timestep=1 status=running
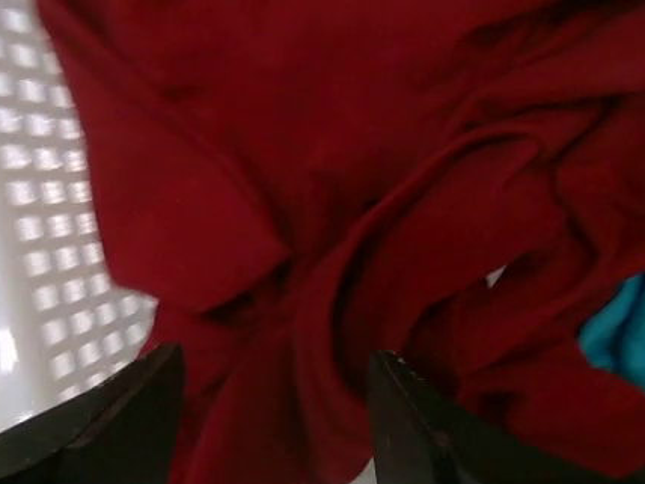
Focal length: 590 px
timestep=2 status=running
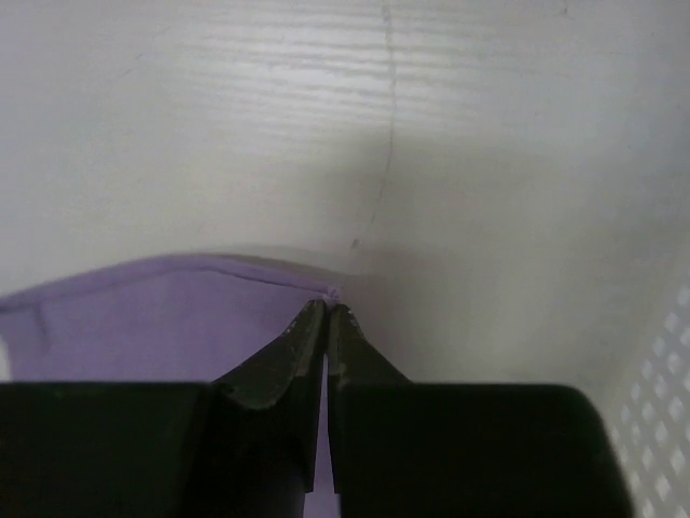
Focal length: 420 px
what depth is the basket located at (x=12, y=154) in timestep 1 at 17.4 centimeters
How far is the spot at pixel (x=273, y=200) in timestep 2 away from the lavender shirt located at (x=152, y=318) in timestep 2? 8.0 centimeters
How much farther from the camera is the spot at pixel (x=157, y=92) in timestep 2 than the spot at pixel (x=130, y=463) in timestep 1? 6.2 centimeters
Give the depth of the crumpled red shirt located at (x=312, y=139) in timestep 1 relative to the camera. 18.0 centimeters
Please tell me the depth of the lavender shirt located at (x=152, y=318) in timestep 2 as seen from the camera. 19.4 centimeters
